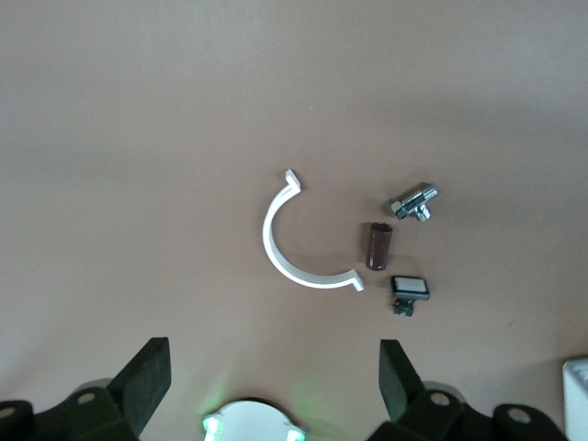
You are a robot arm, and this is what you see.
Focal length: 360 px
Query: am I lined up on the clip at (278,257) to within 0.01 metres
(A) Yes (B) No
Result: B
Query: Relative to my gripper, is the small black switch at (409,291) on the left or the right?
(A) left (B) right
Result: B
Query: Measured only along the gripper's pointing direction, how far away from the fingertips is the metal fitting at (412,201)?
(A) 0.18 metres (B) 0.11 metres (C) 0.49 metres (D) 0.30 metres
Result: D
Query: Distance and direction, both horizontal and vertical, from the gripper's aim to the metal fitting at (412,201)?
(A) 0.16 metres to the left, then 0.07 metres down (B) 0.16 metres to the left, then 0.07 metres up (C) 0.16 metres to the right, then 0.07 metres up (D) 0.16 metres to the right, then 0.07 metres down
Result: C
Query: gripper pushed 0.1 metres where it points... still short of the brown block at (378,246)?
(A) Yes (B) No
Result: A
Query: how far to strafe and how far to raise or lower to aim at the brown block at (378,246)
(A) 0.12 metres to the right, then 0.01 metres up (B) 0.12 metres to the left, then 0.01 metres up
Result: A
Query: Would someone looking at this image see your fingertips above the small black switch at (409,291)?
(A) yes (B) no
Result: B
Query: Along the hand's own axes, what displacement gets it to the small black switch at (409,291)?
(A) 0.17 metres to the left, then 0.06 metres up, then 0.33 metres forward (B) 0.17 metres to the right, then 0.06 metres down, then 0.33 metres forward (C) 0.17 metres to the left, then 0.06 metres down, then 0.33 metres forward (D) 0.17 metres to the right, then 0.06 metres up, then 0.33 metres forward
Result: B
